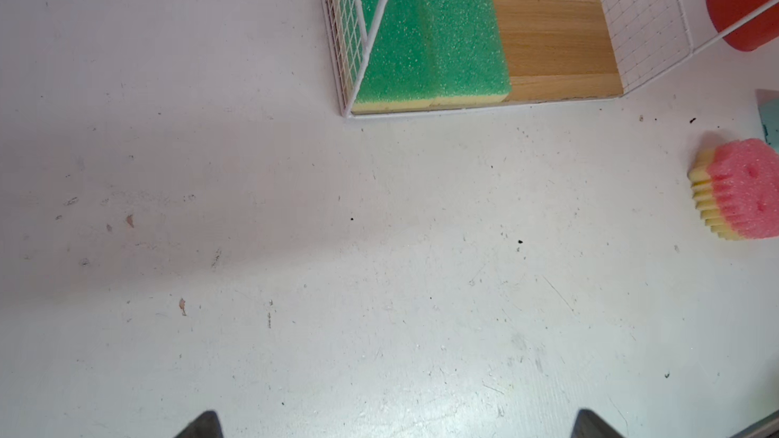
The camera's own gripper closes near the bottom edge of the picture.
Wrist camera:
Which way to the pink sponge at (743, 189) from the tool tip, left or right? Right!
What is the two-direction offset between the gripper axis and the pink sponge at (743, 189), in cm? The sideways and vertical offset from the gripper's axis to the pink sponge at (743, 189) is 35.3 cm to the right and 3.8 cm down.
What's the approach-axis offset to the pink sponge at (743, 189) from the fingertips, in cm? About 27.5 cm along the axis.
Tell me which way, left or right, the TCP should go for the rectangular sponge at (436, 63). Right, judging by the image.
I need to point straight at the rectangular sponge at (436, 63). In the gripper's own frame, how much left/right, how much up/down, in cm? Shift 3.4 cm to the right and 7.2 cm up.
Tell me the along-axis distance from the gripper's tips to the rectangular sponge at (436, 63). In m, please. The rectangular sponge at (436, 63) is 0.247 m ahead.
